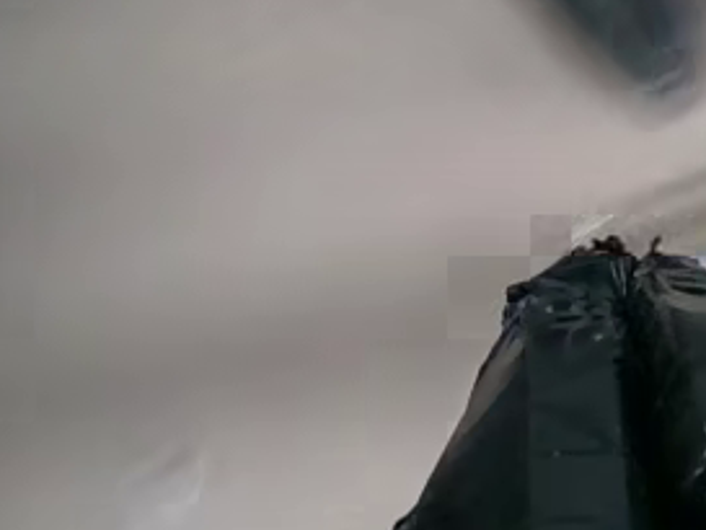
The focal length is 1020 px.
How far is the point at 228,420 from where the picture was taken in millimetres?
172

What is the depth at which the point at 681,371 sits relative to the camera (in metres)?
0.069

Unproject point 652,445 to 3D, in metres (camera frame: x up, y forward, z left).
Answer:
(-0.012, 0.069, -0.021)

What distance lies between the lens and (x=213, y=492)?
168 mm

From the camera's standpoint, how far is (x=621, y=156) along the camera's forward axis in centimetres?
16.9

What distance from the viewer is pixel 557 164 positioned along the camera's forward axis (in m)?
0.173

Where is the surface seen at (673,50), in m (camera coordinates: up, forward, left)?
(0.038, 0.173, -0.056)

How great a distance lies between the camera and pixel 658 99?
0.562 ft

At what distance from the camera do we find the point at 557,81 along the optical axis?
0.590 feet

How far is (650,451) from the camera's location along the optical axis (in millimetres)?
69

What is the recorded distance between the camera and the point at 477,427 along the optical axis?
0.231 ft
